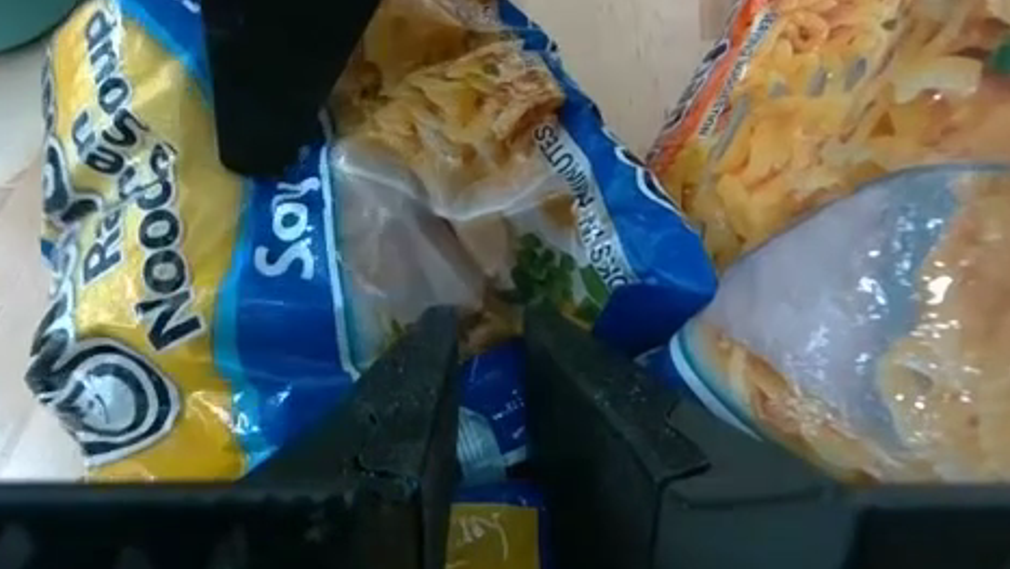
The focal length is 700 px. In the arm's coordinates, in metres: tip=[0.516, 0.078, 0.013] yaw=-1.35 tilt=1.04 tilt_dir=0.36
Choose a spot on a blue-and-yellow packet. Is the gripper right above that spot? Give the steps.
Blue-and-yellow packet: at (271, 271)
Where the gripper would land: (492, 336)
Error right in the picture ~ -0.026 m
Error up in the picture ~ 0.001 m
Picture right, in the arm's axes = (cos(yaw), sin(yaw)) = (cos(-1.35), sin(-1.35)) = (0.219, -0.976)
Picture up, in the arm's axes = (-sin(yaw), cos(yaw)) = (0.976, 0.219)
Move = error right * picture right + error up * picture up = -0.026 * (0.219, -0.976) + 0.001 * (0.976, 0.219) = (-0.005, 0.026) m
Target = tip + move = (0.516, 0.078) + (-0.005, 0.026) = (0.511, 0.104) m
Length of the move = sqrt((-0.005)**2 + 0.026**2) = 0.026 m
Lined up (within 0.02 m)? 0.026 >= 0.02, so no
